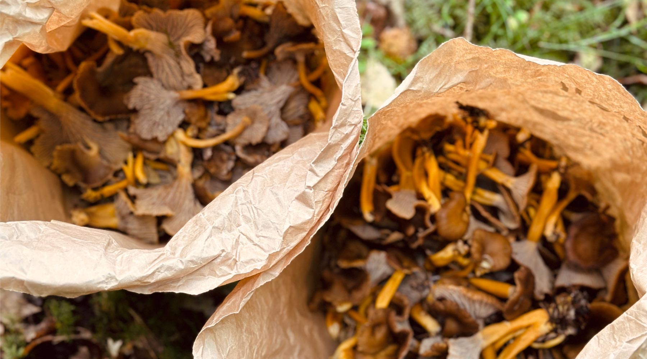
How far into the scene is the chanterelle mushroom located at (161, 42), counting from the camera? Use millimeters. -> Depth: 326 millimeters.
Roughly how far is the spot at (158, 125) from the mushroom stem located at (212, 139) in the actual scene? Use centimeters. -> Approximately 2.8 centimeters.
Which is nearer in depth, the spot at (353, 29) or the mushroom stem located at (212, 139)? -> It's the spot at (353, 29).
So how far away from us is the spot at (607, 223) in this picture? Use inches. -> About 12.8 inches.
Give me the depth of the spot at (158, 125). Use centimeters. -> I'd estimate 32.8 centimeters.
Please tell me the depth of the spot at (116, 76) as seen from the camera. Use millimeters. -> Approximately 331 millimeters.
